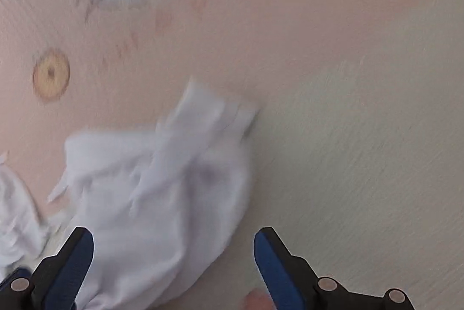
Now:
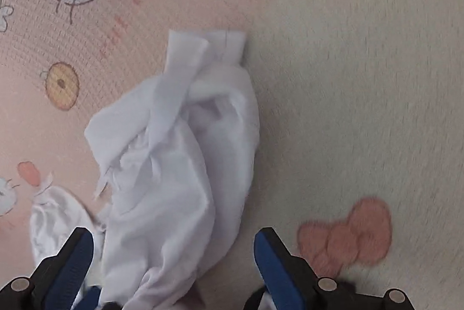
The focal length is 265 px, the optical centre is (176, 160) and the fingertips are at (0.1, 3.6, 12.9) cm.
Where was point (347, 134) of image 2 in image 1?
[312, 232]
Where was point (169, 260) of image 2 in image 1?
[128, 294]
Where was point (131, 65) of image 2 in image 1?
[130, 86]
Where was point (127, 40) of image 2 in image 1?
[134, 59]
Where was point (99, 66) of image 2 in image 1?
[96, 73]
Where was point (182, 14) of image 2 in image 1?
[198, 60]
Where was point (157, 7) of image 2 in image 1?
[176, 41]
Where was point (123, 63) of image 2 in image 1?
[122, 81]
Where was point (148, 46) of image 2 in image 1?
[154, 75]
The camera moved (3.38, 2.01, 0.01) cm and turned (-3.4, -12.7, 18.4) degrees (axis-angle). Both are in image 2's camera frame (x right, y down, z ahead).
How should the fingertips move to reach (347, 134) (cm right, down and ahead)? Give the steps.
Same point in image 1: (312, 232)
Lens distortion: noticeable, but triangulation still works here
Without the rotation = (312, 232) rotated by (3.4, 12.7, -18.4) degrees = (411, 162)
Disparity in x = 411 − 347 = 64 px
Pixels from centre = 411 − 176 = 235 px
Depth = (focal length × move right − pixels from centre × move ahead) / disparity = (265 × 3.38 − 235 × 0.01) / 64 = (895.7 − 2.35) / 64 = 893.35 / 64 = 14.0 cm
Right of the camera ≈ 10.7 cm
Down from the camera ≈ -1.6 cm
Offset = (right, down, depth) − fingertips = (10.7, -1.6, 14.0) − (0.1, 3.6, 12.9) = (10.6, -5.2, 1.1) cm
Would the fingertips close on that exact spot? no
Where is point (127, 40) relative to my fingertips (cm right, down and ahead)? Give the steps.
Same point in image 1: (134, 59)
Lens distortion: noticeable, but triangulation still works here
Without the rotation = (134, 59) rotated by (3.4, 12.7, -18.4) degrees = (160, 53)
Disparity in x = 160 − 127 = 33 px
Pixels from centre = 160 − 176 = -16 px
Depth = (focal length × move right − pixels from centre × move ahead) / disparity = (265 × 3.38 − (-16) × 0.01) / 33 = (895.7 − (-0.16)) / 33 = 895.86 / 33 = 27.1 cm
Right of the camera ≈ -5.5 cm
Down from the camera ≈ -13.5 cm
Offset = (right, down, depth) − fingertips = (-5.5, -13.5, 27.1) − (0.1, 3.6, 12.9) = (-5.6, -17.1, 14.2) cm
Would the fingertips close on that exact spot? no
